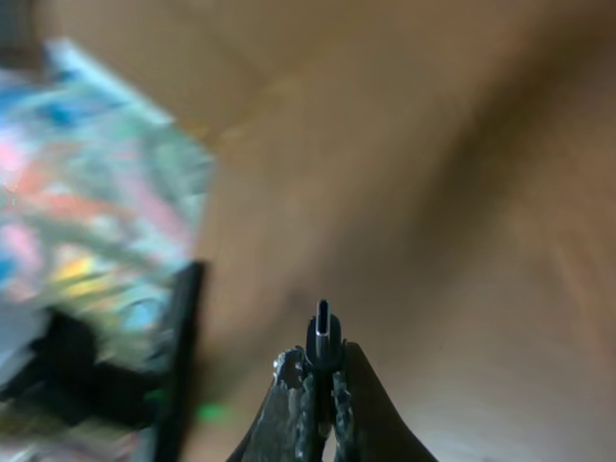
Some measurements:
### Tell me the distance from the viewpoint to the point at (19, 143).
Roughly 90.1 cm.

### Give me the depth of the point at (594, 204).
Roughly 24.7 cm.

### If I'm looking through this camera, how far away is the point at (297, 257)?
Roughly 45.0 cm.

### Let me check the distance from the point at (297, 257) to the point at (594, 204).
Roughly 27.8 cm.

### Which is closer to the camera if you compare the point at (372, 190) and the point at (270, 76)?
The point at (372, 190).

